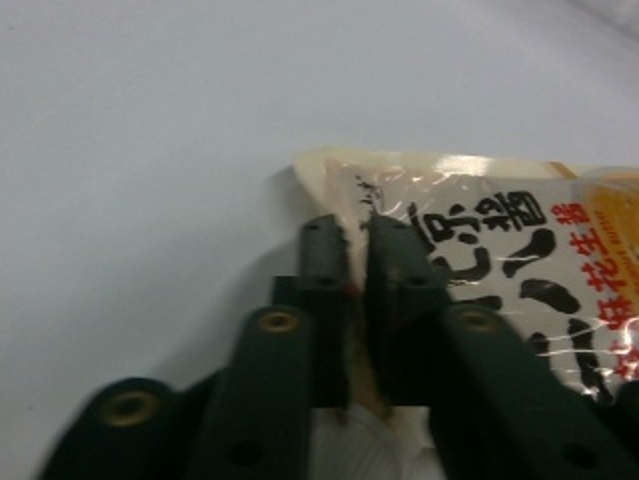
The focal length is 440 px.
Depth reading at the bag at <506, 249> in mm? 95 mm
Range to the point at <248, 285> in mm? 109 mm
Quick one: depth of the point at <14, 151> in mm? 120 mm
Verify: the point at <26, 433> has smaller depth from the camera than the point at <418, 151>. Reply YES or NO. YES
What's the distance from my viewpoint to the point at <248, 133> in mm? 133 mm
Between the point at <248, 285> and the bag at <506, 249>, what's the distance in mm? 61 mm
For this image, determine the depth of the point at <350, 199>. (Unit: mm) 104 mm
